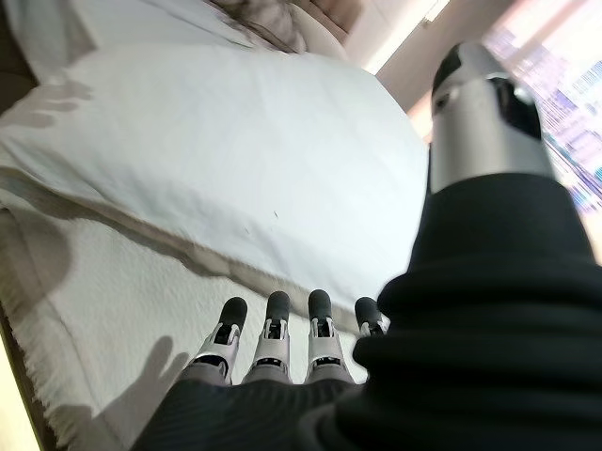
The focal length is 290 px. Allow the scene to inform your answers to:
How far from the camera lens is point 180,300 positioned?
1.112 ft

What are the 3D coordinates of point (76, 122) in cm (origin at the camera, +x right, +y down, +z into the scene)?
(-27.3, -13.3, 34.8)

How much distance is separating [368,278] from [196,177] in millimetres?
252

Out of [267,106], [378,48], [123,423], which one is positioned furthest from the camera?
[378,48]

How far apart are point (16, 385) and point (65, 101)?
33.8 centimetres

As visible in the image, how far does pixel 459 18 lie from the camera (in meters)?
2.477

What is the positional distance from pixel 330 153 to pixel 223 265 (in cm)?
28.8

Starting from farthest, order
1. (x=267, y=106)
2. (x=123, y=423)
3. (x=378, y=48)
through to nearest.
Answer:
1. (x=378, y=48)
2. (x=267, y=106)
3. (x=123, y=423)

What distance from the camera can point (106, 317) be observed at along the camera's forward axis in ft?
1.073

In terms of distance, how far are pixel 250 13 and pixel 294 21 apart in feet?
0.953

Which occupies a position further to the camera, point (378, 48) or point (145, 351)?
point (378, 48)

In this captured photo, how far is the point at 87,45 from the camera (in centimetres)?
49.0

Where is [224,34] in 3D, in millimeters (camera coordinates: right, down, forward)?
(-237, -608, 882)

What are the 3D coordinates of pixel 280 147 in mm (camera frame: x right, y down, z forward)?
(-31, -127, 434)

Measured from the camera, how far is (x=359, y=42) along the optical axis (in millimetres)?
2411

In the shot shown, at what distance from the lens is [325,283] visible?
35.1 centimetres

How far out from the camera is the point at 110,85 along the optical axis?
0.375 metres

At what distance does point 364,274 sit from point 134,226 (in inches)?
11.66

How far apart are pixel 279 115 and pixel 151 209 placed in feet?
0.866

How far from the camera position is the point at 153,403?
0.960ft

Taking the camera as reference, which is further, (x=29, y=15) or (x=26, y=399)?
(x=29, y=15)

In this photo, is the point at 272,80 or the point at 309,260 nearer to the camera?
the point at 309,260

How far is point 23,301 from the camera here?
0.340 m
